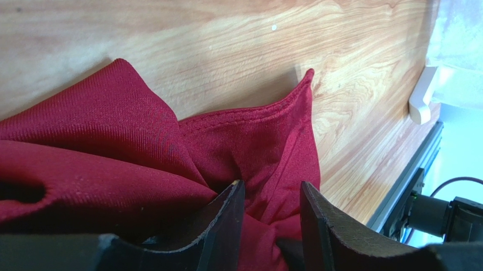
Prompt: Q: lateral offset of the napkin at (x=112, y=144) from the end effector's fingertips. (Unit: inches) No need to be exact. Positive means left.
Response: 2

